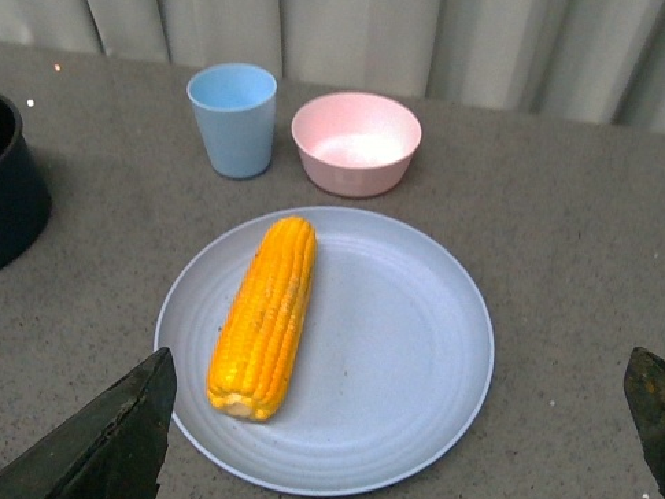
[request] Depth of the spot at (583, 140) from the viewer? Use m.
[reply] Roughly 0.586 m.
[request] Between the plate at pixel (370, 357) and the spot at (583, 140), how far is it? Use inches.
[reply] Around 14.8 in.
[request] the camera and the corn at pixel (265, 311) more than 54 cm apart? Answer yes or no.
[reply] no
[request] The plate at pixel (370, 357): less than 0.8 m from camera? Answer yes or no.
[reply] yes
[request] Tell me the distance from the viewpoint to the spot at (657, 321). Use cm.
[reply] Its depth is about 41.6 cm.
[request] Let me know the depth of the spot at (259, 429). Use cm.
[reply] 34.3 cm.
